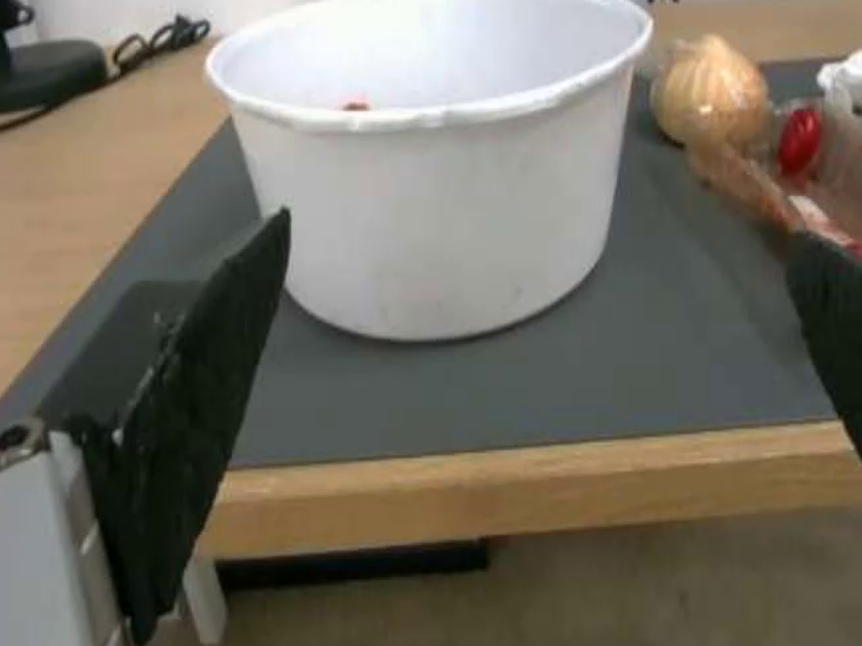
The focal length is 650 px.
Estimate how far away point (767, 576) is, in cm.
112.7
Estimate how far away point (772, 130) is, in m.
0.432
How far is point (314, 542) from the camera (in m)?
0.256
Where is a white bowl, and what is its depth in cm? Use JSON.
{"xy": [453, 204], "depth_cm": 27.0}
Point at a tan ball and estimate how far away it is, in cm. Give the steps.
Location: (713, 92)
Endpoints: (654, 84), (767, 97)
Apparent size = √((767 − 654)² + (97 − 84)²) = 114 px
Real size ≈ 7.7 cm
Distance from the camera = focal length × real size / apparent size = 650 × 7.7 / 114 = 43.9 cm
